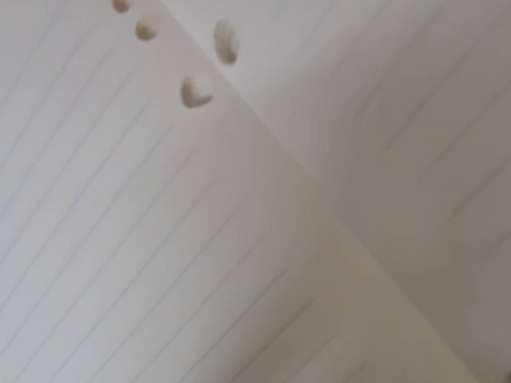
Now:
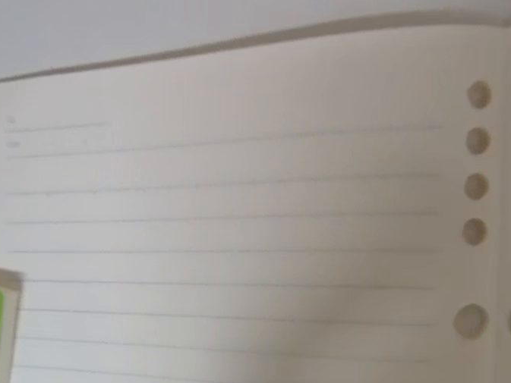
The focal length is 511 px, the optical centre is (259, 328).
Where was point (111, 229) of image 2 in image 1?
out of view
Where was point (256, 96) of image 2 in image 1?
out of view
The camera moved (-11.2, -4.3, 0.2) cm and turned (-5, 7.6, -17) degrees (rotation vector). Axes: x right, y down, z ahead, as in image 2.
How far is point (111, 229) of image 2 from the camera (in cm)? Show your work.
In image 1: out of view, so can't triangulate
Depth ≈ 15.0 cm
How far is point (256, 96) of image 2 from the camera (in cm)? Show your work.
In image 1: out of view, so can't triangulate
Depth ≈ 13.8 cm
